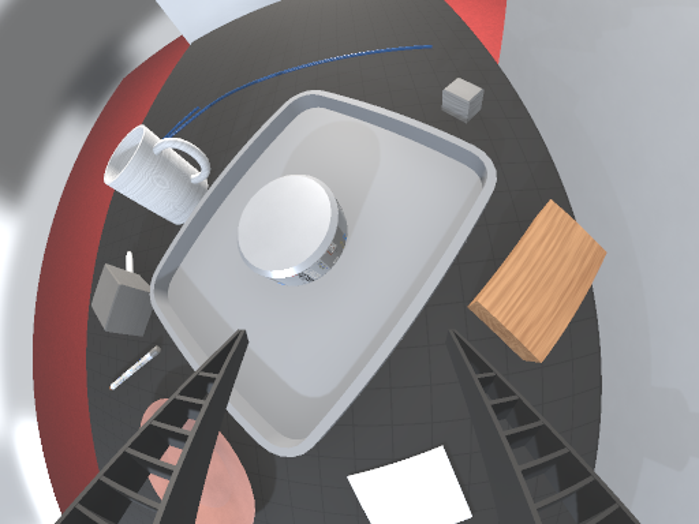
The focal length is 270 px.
Depth estimate for the tile @ (412, 491), please. In mm, please. Digits only.
=> 148
Depth estimate for the can @ (292, 231), please. In mm, please. Digits only.
=> 188
Depth estimate for the cube @ (122, 302), please. In mm, please. Digits only.
=> 210
Depth estimate for the tray @ (359, 298), please. In mm, please. Digits only.
=> 200
Depth estimate for the pencil @ (137, 367), please. In mm, please. Digits only.
=> 230
Depth estimate for the mug @ (159, 173), please. In mm, please. Digits only.
=> 208
Distance, the cube @ (122, 302) to the mug @ (159, 173), in mm? Digits only.
=> 135
Need depth of the block @ (539, 284) from the camera. In mm, please. Digits only.
=> 144
